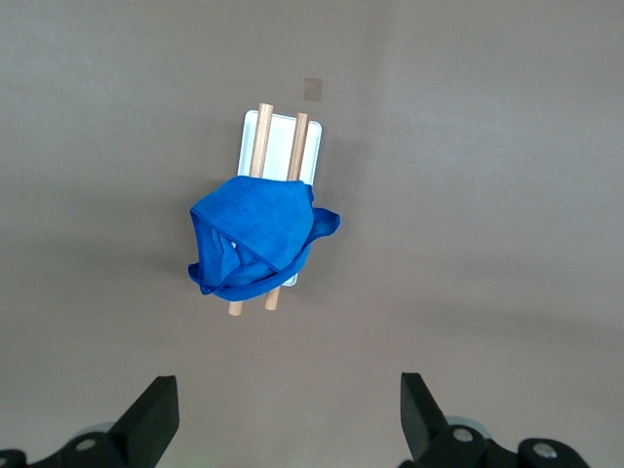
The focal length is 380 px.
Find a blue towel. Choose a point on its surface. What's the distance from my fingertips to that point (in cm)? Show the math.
Where the fingertips would meet: pixel (291, 381), depth ~ 16.4 cm
Blue towel: pixel (256, 226), depth ~ 40.9 cm
Ahead = object depth - fingertip depth = 40.9 - 16.4 = 24.5 cm
Right of the fingertips ~ -5.2 cm
Down from the fingertips ~ -7.5 cm
Straight-line distance = sqrt(ahead**2 + right**2 + down**2) = sqrt(24.5**2 + (-5.2)**2 + (-7.5)**2) = 26.1 cm
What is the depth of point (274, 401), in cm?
62.2
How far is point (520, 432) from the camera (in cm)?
66.8
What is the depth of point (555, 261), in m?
0.602
